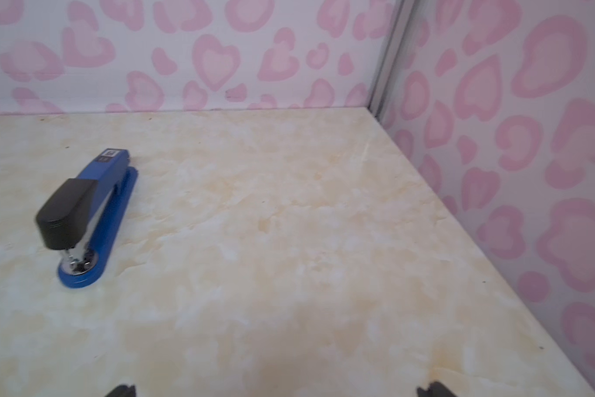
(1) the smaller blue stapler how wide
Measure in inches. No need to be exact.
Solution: 3 inches
